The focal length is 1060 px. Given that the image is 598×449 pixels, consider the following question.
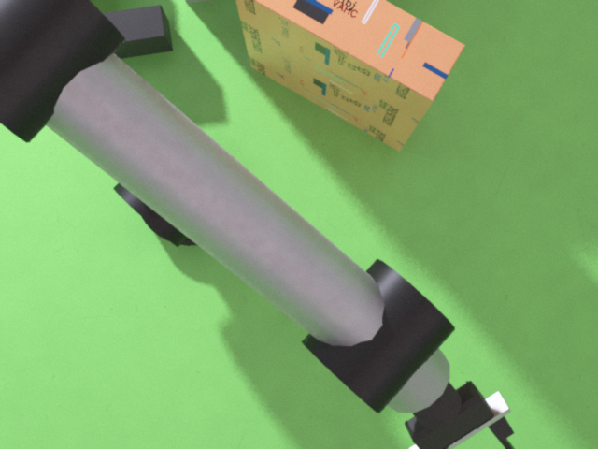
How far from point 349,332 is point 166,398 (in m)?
0.389

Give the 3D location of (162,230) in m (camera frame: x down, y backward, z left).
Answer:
(0.006, -1.008, 0.130)

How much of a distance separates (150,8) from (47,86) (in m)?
0.467

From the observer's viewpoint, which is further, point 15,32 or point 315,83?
point 315,83

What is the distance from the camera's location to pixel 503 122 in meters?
1.173

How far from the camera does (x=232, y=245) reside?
76.5 cm

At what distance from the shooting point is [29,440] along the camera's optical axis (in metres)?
1.152

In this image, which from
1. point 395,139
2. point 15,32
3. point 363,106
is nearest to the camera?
point 15,32

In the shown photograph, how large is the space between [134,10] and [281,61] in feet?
0.586

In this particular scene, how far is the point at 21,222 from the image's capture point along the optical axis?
1168 millimetres

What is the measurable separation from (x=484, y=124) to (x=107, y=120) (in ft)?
1.907

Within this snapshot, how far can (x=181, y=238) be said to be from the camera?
1032 millimetres

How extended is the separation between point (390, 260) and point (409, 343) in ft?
1.080

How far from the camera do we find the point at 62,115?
69.0 centimetres

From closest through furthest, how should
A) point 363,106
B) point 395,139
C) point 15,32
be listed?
point 15,32, point 363,106, point 395,139

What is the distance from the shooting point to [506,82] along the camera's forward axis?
3.857ft

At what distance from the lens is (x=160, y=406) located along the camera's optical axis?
3.785ft

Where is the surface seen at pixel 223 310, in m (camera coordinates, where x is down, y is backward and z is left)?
(0.093, -1.160, 0.082)

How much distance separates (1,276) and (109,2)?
12.82 inches

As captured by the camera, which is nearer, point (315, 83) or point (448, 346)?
point (315, 83)

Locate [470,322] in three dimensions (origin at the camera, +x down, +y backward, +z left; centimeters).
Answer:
(10.6, -115.9, -18.7)

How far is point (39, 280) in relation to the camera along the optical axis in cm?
116.3
